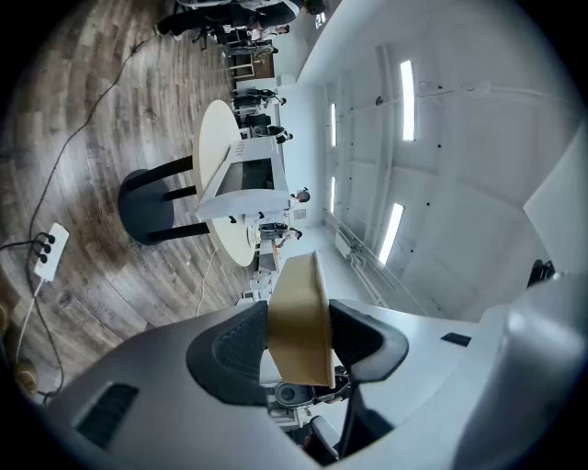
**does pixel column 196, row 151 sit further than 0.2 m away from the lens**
yes

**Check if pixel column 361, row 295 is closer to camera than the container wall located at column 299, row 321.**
no

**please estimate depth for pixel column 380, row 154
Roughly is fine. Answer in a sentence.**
Along the camera's viewing axis, pixel column 380, row 154 is 2.5 m out.

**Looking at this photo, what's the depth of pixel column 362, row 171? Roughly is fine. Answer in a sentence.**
The distance from the camera to pixel column 362, row 171 is 3.4 m.

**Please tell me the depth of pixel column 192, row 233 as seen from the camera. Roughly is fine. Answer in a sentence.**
The estimated depth of pixel column 192, row 233 from the camera is 0.7 m.

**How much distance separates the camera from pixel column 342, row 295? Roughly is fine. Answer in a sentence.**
Pixel column 342, row 295 appears at a camera distance of 3.2 m.

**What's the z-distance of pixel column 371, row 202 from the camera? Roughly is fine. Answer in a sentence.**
The z-distance from the camera to pixel column 371, row 202 is 3.1 m.

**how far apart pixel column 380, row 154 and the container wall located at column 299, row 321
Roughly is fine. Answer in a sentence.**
Going straight from pixel column 380, row 154 to the container wall located at column 299, row 321 covers 3.5 m.

